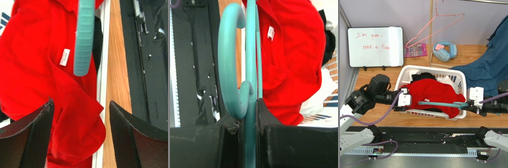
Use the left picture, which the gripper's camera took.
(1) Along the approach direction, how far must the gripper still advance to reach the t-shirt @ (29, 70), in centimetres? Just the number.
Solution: 9.3
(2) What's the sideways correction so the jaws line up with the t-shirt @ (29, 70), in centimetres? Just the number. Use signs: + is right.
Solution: -8.6
